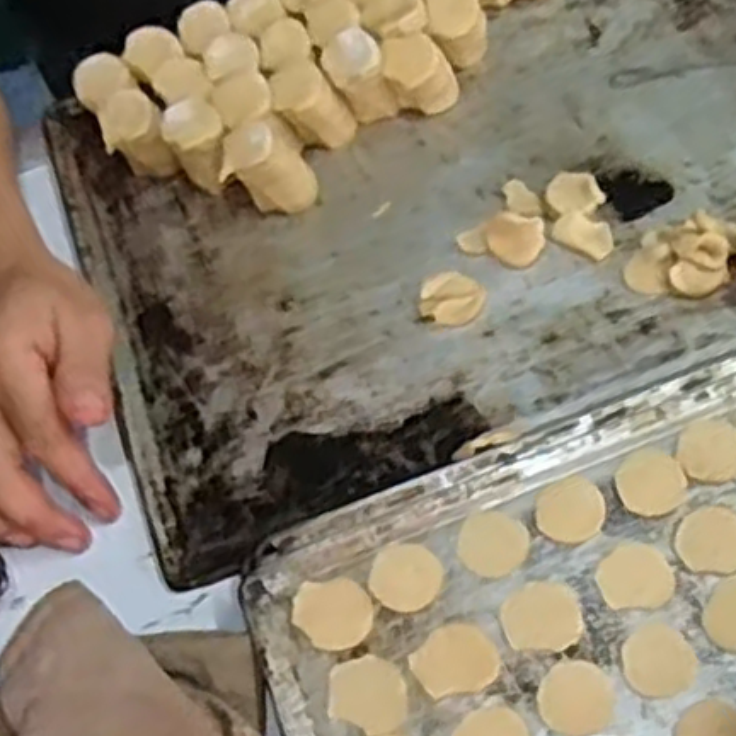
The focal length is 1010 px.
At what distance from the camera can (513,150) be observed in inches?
23.27

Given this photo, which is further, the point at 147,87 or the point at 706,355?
the point at 147,87

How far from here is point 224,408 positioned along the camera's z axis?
0.532 metres

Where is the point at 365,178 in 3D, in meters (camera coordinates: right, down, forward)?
(0.002, -0.102, 0.602)

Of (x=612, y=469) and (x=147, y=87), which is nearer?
(x=612, y=469)

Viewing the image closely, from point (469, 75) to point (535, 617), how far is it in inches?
13.56

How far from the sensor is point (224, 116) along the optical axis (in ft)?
1.936

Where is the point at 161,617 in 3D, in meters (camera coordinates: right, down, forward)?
(-0.095, 0.117, 0.479)

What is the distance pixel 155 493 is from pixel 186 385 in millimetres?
61

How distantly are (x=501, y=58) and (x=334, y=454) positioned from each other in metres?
0.271

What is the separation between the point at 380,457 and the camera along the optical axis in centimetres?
49.7

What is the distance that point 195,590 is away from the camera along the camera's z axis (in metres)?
0.484

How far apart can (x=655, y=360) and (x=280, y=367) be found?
191mm

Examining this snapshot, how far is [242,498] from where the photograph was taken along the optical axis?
0.498 m

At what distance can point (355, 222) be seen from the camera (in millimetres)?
585

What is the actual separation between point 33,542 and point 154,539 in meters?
0.055

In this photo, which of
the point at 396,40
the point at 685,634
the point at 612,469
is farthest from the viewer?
the point at 396,40

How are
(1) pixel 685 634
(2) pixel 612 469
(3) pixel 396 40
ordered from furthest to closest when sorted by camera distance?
(3) pixel 396 40 > (2) pixel 612 469 > (1) pixel 685 634

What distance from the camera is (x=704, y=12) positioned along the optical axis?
0.615 meters

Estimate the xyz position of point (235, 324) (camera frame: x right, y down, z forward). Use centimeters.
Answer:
(-6.6, -1.9, 56.3)

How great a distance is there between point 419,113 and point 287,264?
122 millimetres

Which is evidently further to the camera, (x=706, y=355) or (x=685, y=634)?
(x=706, y=355)

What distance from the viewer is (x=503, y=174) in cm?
58.3
